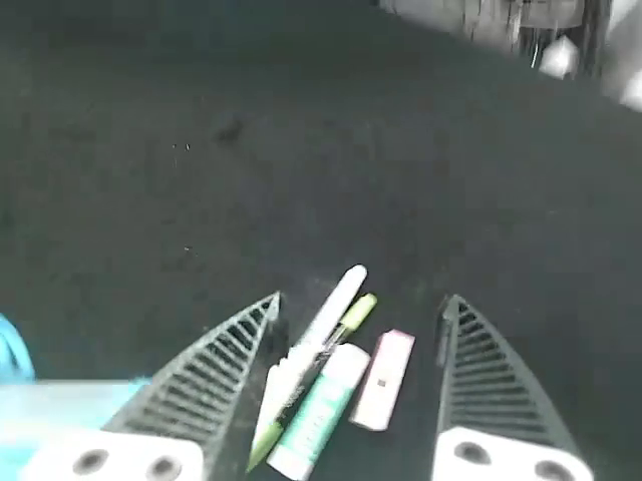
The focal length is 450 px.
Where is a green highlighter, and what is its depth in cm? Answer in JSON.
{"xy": [357, 312], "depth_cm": 30.3}
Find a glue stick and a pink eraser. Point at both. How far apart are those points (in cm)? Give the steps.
Glue stick: pixel (323, 408), depth ≈ 27.7 cm
Pink eraser: pixel (384, 379), depth ≈ 29.3 cm
Gap across the image ≈ 4.2 cm
Depth gap = 29.3 - 27.7 = 1.6 cm
Straight-line distance = √(gap across the image² + depth gap²) = √(4.2² + 1.6²) = 4.5 cm
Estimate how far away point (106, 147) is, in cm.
33.5
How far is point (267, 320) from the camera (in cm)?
12.0
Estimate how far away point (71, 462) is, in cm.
7.1
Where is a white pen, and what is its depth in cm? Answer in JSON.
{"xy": [333, 306], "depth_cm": 30.3}
